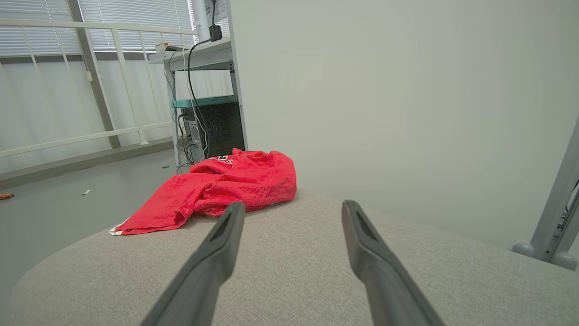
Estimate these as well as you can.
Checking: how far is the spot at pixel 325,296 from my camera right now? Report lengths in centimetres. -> 23.3 cm.
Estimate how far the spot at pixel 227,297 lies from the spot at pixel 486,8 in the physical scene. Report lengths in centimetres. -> 66.3 cm.
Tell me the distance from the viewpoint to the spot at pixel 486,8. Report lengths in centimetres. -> 46.8 cm.
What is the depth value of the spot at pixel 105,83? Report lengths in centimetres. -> 211.5 cm.
